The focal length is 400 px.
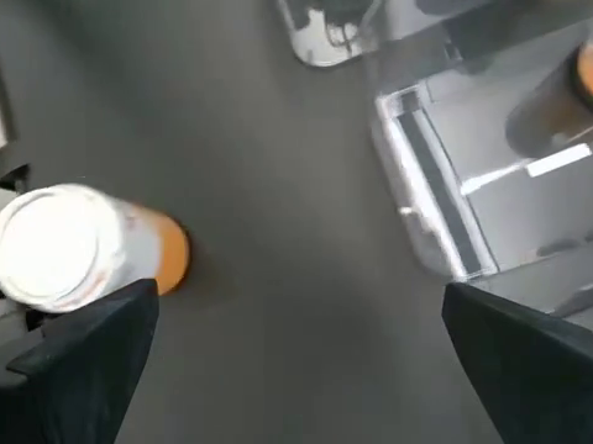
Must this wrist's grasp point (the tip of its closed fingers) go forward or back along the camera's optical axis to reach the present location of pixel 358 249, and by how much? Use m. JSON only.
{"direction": "forward", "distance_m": 0.183}

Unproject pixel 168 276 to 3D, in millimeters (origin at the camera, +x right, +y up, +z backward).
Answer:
(-86, -37, -264)

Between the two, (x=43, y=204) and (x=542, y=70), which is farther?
(x=542, y=70)

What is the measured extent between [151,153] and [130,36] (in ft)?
0.360

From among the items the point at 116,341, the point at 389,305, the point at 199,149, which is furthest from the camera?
the point at 199,149

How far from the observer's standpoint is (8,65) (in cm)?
34.6

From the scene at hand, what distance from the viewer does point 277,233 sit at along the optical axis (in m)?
0.300

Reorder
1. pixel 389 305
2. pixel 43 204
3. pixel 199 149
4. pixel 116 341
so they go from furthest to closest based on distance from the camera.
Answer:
1. pixel 199 149
2. pixel 389 305
3. pixel 43 204
4. pixel 116 341

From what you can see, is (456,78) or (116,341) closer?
(116,341)

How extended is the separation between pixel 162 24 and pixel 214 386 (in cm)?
30.0

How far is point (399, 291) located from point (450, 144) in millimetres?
111

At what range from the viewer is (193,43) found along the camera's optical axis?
32.9cm

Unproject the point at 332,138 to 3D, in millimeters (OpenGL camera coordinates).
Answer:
(27, 63, -306)

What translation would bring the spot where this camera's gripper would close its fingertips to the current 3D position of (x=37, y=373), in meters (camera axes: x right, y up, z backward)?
(-0.040, -0.004, 0.053)

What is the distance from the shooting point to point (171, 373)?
0.970ft

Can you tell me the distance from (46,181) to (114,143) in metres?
0.069

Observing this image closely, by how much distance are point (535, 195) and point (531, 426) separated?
24.4 cm

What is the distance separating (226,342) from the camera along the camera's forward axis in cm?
29.3

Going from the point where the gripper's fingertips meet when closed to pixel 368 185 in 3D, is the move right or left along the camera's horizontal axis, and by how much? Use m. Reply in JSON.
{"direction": "right", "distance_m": 0.050}

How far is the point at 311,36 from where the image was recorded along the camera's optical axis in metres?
0.316

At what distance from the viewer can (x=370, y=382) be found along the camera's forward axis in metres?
0.280

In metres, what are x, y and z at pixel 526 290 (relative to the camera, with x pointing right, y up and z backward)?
(0.153, -0.046, -0.279)

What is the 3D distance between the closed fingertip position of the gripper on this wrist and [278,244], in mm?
190

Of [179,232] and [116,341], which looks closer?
[116,341]

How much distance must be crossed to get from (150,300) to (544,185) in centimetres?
28.2

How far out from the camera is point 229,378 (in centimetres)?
29.0

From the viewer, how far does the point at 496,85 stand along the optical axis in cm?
29.9
